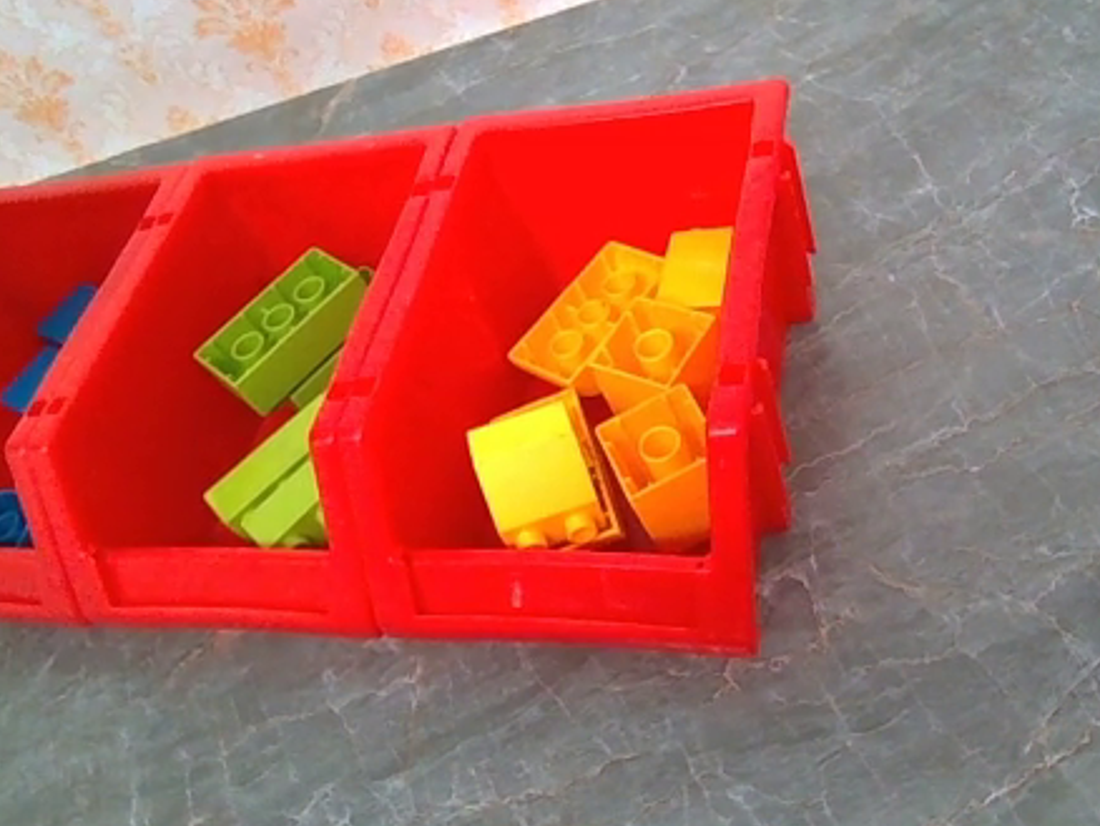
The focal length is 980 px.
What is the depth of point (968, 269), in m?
0.358
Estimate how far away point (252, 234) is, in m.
0.394
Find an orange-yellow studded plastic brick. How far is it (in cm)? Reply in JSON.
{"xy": [561, 347], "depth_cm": 35.3}
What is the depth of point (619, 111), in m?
0.336
